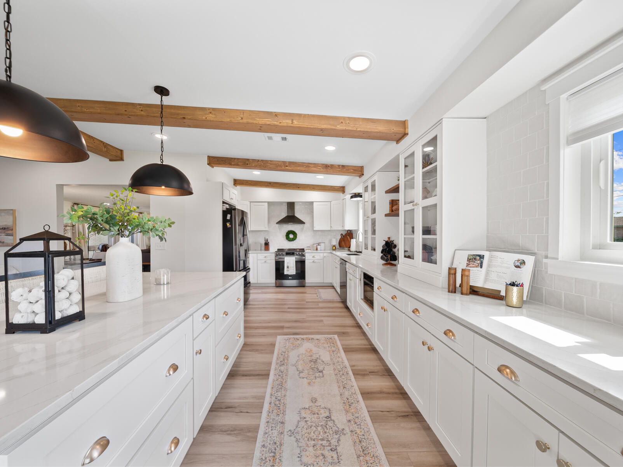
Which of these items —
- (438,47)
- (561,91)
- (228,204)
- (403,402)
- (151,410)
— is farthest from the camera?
(228,204)

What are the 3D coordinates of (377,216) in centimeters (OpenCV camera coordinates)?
(94, -24, 367)

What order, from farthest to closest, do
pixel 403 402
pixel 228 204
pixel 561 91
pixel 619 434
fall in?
pixel 228 204, pixel 403 402, pixel 561 91, pixel 619 434

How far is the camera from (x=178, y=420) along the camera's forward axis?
1.26 meters

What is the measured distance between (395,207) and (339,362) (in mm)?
1922

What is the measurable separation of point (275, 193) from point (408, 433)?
5444 mm

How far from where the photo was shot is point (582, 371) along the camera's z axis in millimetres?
751

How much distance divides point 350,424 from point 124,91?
325 centimetres

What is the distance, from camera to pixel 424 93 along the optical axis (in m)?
2.14

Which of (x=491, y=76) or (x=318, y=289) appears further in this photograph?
(x=318, y=289)

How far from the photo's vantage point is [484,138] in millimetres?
1978

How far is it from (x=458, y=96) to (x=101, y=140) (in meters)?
4.43

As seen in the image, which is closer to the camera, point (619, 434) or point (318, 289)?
point (619, 434)

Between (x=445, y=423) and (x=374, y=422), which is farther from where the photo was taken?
(x=374, y=422)

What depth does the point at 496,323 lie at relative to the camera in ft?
3.82

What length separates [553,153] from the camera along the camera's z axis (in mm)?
1427

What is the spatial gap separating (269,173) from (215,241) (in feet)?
6.38

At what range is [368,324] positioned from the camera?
2926 mm

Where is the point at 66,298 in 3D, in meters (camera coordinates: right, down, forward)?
(-1.06, 0.28, 1.06)

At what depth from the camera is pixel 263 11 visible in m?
1.35

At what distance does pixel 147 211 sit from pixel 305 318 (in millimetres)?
8030

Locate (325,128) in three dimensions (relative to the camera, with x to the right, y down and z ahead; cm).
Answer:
(14, -110, 263)

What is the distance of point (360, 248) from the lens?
221 inches
